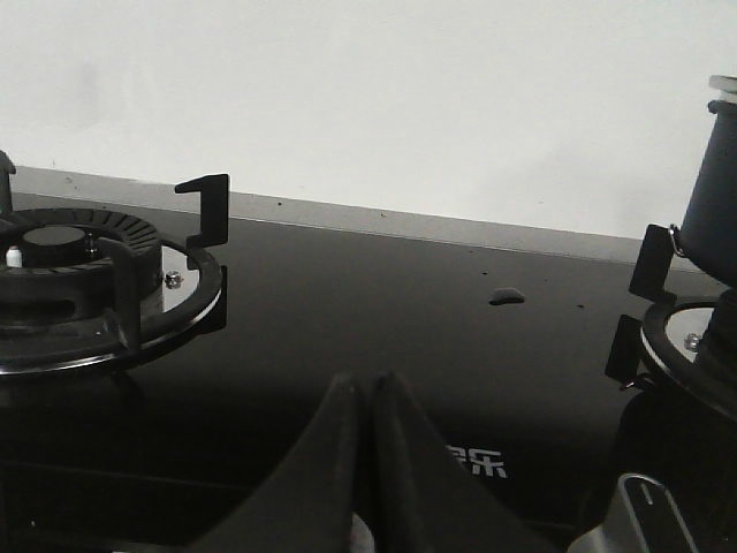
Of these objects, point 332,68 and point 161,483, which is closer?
point 161,483

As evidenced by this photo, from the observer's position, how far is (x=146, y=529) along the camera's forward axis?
0.19m

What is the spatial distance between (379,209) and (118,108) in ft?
0.88

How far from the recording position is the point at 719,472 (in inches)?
9.75

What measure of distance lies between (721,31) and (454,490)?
0.57m

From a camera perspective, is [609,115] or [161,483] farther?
[609,115]

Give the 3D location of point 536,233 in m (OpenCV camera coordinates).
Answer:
(0.163, -0.020, 0.555)

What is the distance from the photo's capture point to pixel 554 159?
1.806 ft

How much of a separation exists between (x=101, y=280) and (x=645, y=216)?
497mm

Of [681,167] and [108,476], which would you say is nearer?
[108,476]

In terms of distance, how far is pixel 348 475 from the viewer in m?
0.08

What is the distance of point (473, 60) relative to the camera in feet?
1.71

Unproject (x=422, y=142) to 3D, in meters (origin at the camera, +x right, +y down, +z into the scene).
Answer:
(0.051, -0.108, 0.549)

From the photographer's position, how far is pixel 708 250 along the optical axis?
297 mm

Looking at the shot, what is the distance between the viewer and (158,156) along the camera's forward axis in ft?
1.84

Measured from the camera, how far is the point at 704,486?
0.24 metres

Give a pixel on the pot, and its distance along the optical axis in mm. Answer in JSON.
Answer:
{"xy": [713, 207], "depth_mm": 296}

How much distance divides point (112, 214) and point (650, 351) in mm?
340

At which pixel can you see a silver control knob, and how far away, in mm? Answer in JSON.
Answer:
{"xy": [645, 512], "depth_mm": 162}
